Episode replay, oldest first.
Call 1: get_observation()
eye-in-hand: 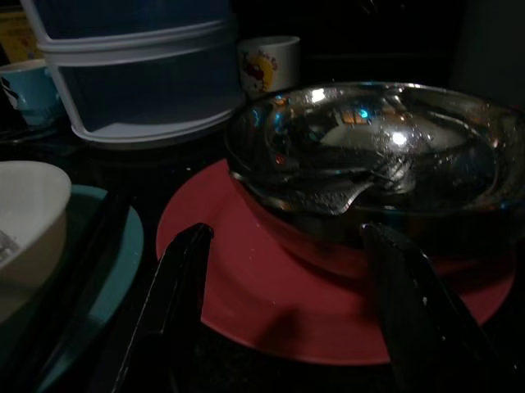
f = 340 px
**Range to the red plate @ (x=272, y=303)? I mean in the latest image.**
approximately 0.172 m

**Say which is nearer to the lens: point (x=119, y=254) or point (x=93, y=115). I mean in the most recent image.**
point (x=119, y=254)

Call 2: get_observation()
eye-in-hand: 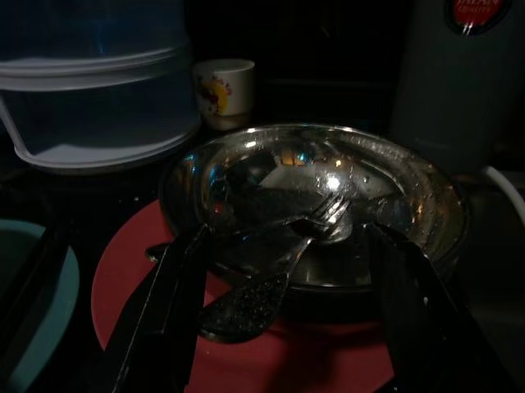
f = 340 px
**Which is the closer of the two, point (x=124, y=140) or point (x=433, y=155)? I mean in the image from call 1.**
point (x=433, y=155)

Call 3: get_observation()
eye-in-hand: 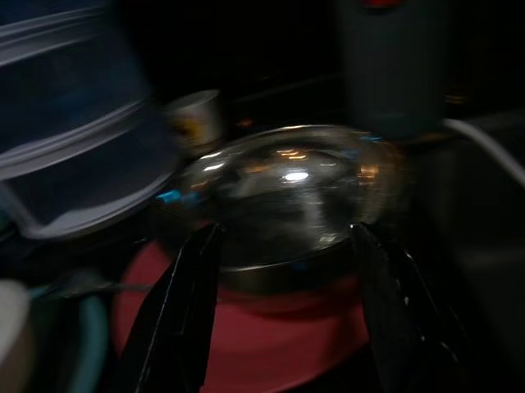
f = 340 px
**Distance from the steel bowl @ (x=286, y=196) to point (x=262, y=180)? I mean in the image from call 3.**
approximately 0.030 m

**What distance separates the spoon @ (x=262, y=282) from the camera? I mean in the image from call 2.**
approximately 0.106 m

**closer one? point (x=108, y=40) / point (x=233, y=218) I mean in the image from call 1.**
point (x=233, y=218)

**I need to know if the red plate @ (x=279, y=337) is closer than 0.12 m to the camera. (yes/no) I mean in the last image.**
no

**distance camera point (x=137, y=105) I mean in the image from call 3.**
approximately 0.410 m

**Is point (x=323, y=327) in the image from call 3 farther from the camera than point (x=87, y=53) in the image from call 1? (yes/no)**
no

